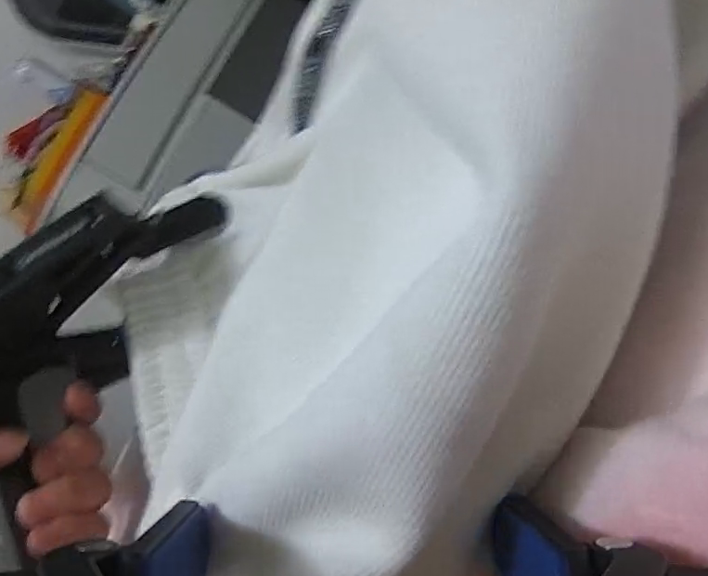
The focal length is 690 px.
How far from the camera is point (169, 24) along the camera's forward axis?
4.520 feet

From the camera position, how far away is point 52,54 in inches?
68.07

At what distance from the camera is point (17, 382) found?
0.273 meters

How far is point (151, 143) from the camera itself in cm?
132.7
